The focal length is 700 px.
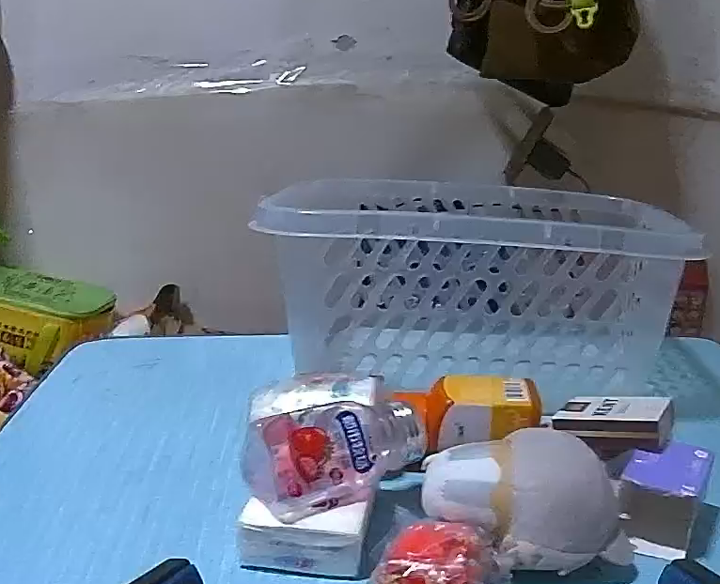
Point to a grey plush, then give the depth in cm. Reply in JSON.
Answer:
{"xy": [534, 495], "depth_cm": 26.5}

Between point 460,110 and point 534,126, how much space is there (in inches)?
5.05

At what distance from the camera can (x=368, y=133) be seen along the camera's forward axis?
1179mm

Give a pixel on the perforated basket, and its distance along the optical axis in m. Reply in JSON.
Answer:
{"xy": [477, 293], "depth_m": 0.410}

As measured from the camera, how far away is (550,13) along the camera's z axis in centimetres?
87.7

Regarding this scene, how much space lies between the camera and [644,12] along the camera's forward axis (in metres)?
1.110

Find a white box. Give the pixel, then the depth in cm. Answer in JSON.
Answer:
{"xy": [303, 538], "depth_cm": 27.5}

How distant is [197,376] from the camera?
19.51 inches

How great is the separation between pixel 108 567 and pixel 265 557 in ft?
0.242

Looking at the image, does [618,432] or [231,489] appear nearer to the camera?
[618,432]

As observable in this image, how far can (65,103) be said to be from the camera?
3.837 feet

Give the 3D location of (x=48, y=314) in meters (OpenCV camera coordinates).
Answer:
(-0.521, 0.021, 1.092)

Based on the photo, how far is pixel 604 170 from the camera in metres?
1.178

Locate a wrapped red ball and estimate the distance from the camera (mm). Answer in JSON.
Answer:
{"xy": [434, 576], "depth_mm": 239}

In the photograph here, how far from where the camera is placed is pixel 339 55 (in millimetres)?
1152

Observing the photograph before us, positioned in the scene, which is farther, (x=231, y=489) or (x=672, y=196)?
(x=672, y=196)

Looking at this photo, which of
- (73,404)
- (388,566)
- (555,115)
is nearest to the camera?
(388,566)

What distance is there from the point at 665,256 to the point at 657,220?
10.8cm

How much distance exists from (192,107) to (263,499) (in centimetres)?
101.6

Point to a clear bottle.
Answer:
[316, 454]

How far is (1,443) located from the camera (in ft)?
1.285

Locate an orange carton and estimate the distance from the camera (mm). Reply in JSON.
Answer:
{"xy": [491, 407], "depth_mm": 344}

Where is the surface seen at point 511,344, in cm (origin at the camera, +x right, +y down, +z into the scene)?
(9.3, 3.1, 42.1)
